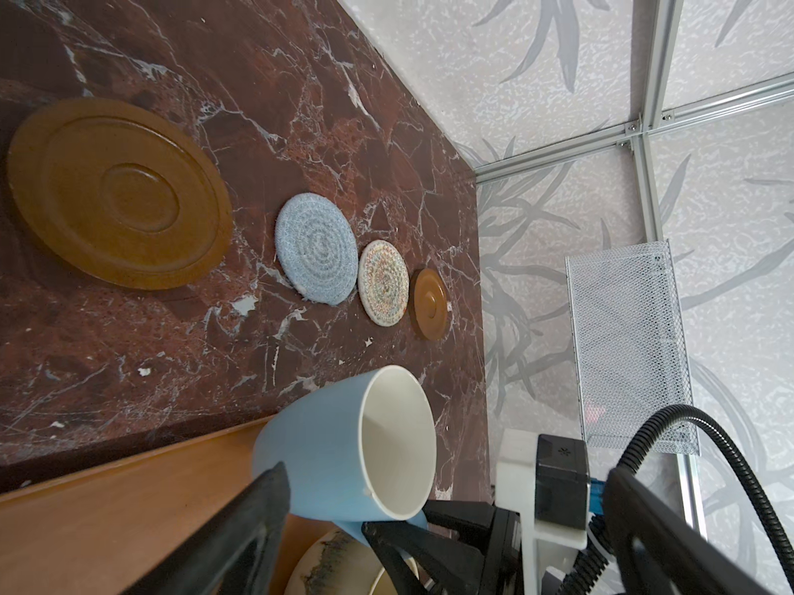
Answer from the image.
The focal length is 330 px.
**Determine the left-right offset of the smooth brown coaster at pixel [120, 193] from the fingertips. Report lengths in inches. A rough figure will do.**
8 left

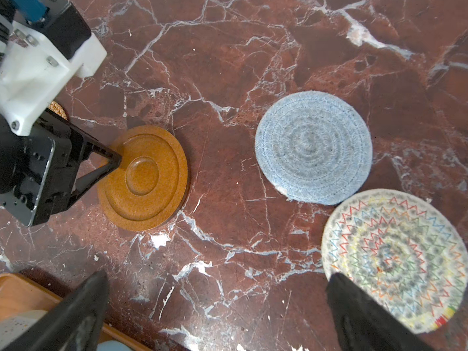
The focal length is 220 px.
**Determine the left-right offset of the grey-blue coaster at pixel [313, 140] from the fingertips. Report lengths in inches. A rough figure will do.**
4 right

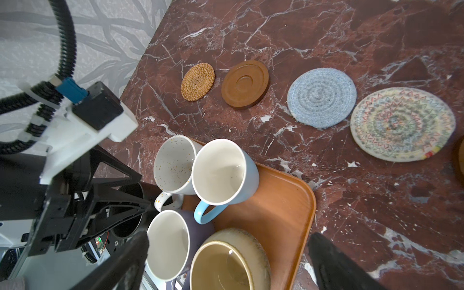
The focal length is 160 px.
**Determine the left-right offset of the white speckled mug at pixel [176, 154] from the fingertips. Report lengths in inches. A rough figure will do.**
4 left

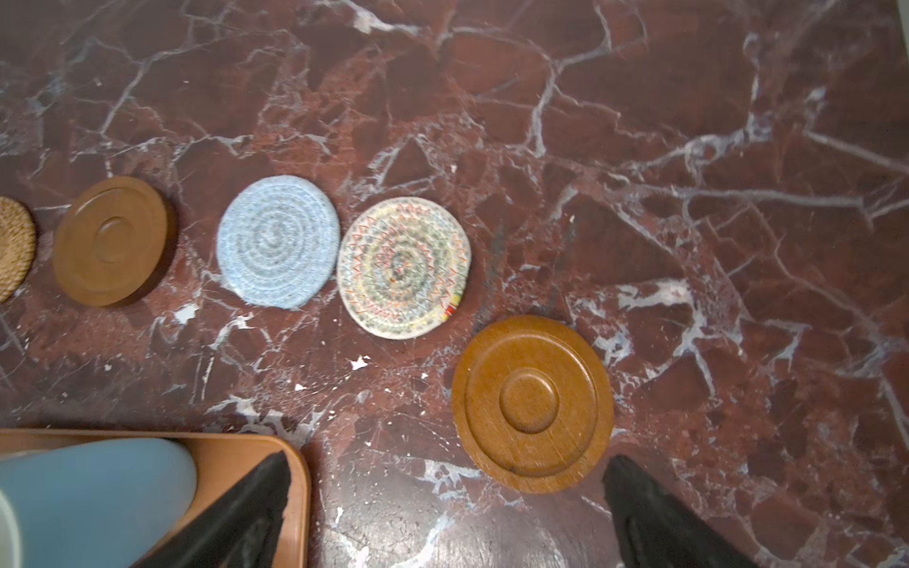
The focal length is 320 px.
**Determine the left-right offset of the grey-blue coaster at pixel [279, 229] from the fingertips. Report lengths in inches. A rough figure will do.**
5 left

